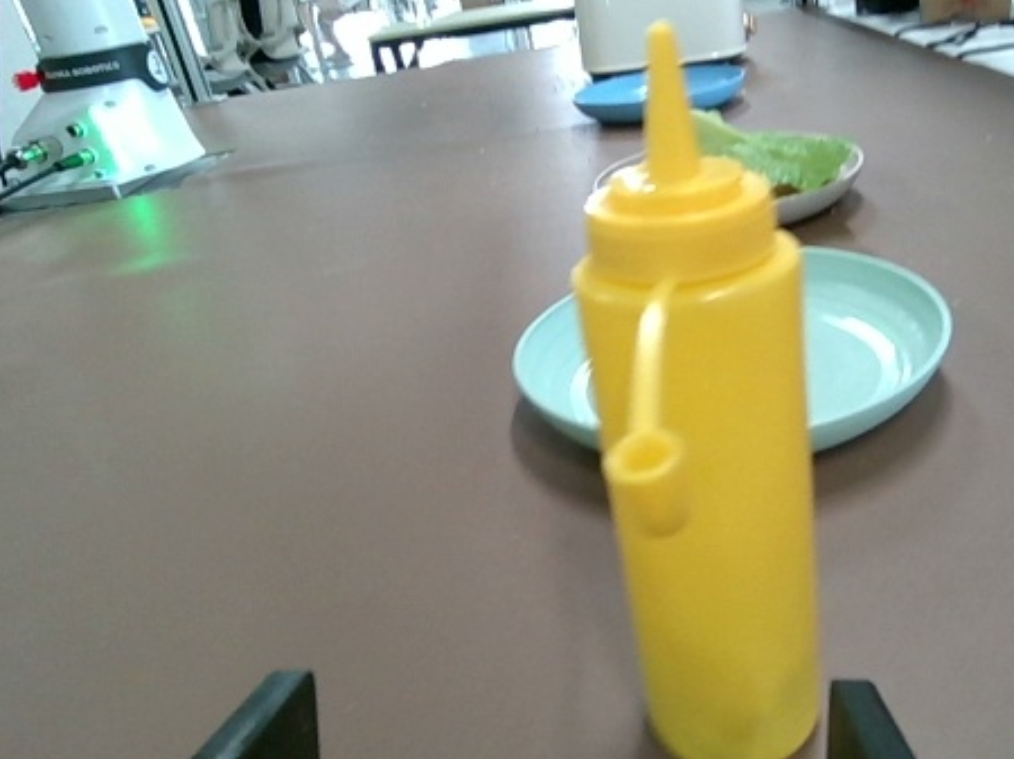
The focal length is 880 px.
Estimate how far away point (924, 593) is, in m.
0.274
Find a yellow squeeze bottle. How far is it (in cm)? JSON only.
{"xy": [690, 273], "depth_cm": 16.0}
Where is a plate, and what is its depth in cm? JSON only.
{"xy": [875, 320], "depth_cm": 42.0}
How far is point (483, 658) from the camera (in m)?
0.275
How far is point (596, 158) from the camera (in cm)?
83.4
